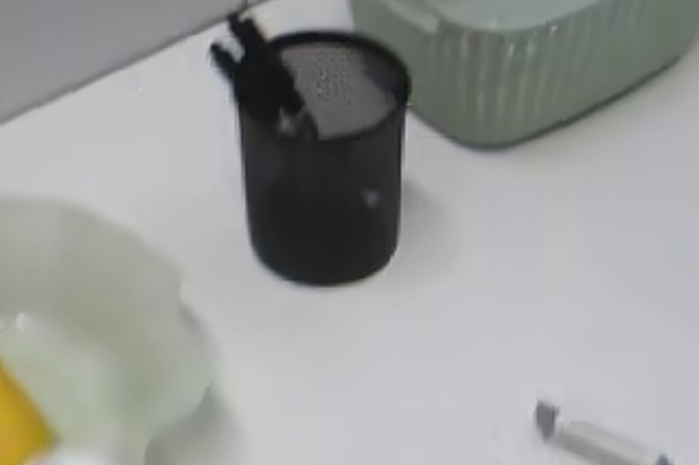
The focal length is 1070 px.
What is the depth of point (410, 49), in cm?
58.1
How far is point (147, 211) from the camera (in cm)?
56.7
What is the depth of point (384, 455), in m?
0.469
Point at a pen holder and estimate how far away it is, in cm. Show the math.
Location: (323, 178)
Opposite edges: (310, 284), (329, 34)
Apparent span = √((329 - 310)² + (284 - 34)²) = 251 px
True span ≈ 11.7 cm
Distance = focal length · true span / apparent span = 1070 · 11.7 / 251 = 49.9 cm
